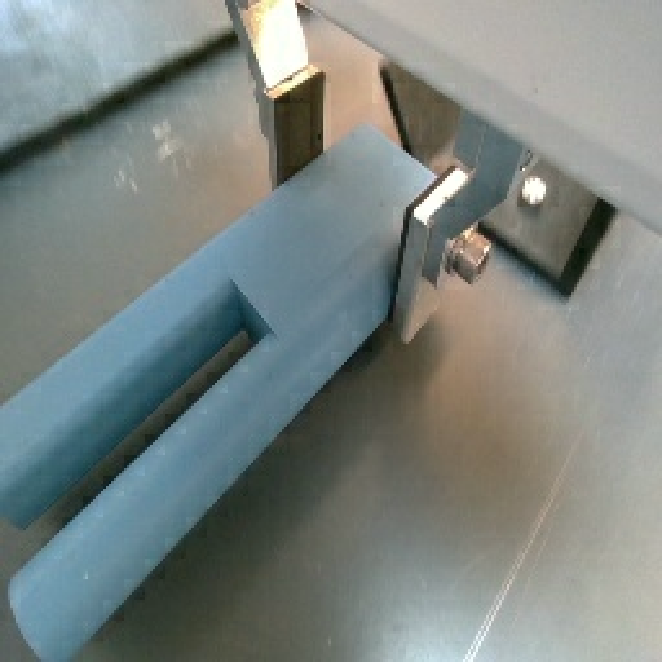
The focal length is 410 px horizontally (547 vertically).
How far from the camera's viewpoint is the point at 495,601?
0.367ft

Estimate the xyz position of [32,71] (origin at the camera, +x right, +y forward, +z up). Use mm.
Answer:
(-145, 200, 98)

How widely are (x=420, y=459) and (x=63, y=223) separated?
0.173m

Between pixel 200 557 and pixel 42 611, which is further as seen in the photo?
pixel 200 557

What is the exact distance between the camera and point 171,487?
0.106 metres

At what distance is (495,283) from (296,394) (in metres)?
0.096

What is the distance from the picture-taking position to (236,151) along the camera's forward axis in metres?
0.210

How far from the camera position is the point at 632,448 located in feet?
0.438

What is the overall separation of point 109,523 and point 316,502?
0.187 feet

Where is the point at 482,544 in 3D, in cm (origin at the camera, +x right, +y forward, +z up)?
(4.7, 11.9, -4.7)

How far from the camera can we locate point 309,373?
4.95 inches

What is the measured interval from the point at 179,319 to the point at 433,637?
0.100 metres

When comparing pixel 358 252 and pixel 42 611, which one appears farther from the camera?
pixel 358 252

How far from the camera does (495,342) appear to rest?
15.3 cm

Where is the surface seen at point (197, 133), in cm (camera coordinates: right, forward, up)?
(-6.8, 21.8, 8.1)

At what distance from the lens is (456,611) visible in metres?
0.111

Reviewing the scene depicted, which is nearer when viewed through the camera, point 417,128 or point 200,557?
point 200,557

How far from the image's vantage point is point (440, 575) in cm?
11.5

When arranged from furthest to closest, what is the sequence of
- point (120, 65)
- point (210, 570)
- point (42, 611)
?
point (120, 65), point (210, 570), point (42, 611)

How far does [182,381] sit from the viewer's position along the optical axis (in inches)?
5.25

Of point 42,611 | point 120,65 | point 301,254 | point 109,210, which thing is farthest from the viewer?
point 120,65

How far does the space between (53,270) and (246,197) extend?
86mm

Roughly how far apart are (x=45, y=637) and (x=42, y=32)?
0.702 ft
